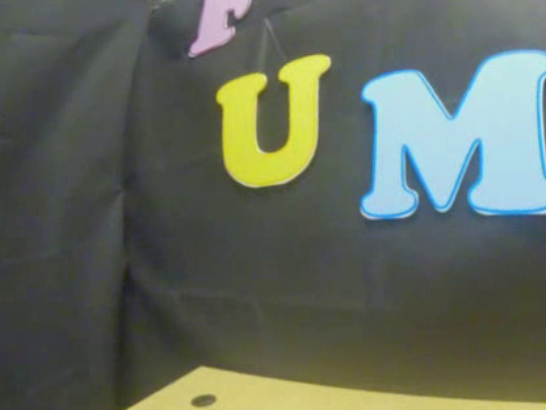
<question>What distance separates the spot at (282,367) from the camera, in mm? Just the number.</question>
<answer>854</answer>
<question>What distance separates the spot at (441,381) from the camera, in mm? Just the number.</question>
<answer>638</answer>
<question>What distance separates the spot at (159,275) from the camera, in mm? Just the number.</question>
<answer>1085</answer>
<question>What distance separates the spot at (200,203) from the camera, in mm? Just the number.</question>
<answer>1017</answer>
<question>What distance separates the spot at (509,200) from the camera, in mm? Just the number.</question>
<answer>558</answer>
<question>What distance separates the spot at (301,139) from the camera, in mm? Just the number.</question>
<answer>865</answer>
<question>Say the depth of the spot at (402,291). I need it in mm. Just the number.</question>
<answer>691</answer>
